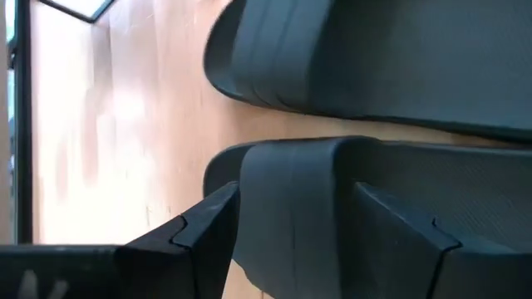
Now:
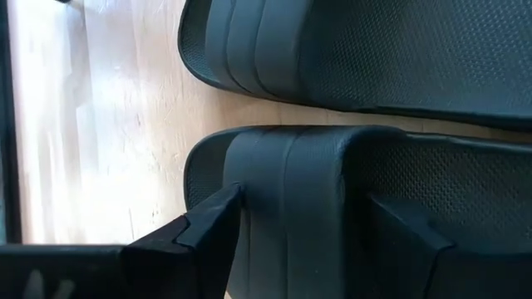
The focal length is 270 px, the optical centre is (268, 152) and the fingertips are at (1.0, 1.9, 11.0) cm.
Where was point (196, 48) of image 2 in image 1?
[220, 66]
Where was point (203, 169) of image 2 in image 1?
[221, 178]
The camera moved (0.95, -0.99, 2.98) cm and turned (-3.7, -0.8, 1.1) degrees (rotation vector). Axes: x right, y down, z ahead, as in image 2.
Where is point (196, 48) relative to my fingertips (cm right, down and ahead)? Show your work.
Same point in image 1: (220, 66)
Lens distortion: small
Without the rotation = (220, 66) rotated by (3.7, 0.8, -1.1) degrees = (221, 48)
Shift in x = 221 - 196 = 25 px
Pixels from centre = 221 - 268 = -47 px
Depth = (focal length · move right - pixels from centre · move ahead) / shift = (270 · 0.95 - (-47) · 2.98) / 25 = (256.5 - (-140.06)) / 25 = 396.56 / 25 = 15.9 cm
Right of the camera = (x - centre x) · depth / focal length = (196 - 268) · 15.9 / 270 = -4.2 cm
Down from the camera = (y - centre y) · depth / focal length = (48 - 152) · 15.9 / 270 = -6.1 cm
Offset = (right, down, depth) - fingertips = (-4.2, -6.1, 15.9) - (1.0, 1.9, 11.0) = (-5.2, -8.0, 4.9) cm
Between the fingers? no
